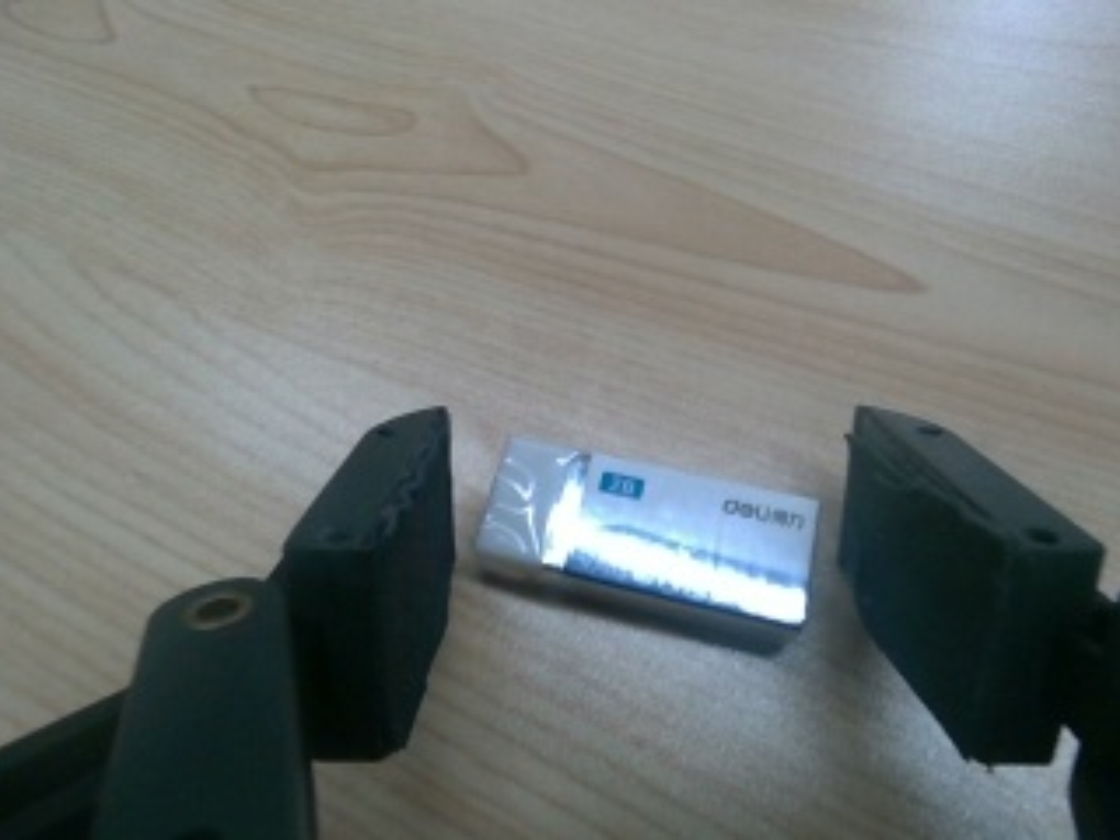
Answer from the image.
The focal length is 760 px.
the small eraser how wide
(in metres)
0.018m

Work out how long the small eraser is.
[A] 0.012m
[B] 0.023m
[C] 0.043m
C

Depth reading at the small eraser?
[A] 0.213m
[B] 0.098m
B

